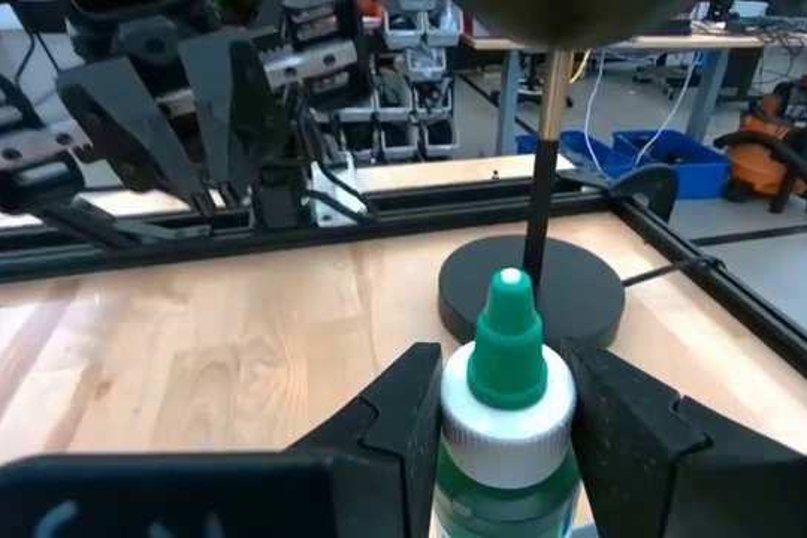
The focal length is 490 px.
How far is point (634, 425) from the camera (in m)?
0.07
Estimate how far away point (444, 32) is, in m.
1.83
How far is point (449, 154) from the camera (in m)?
2.20
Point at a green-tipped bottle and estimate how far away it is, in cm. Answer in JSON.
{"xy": [507, 472], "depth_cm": 8.3}
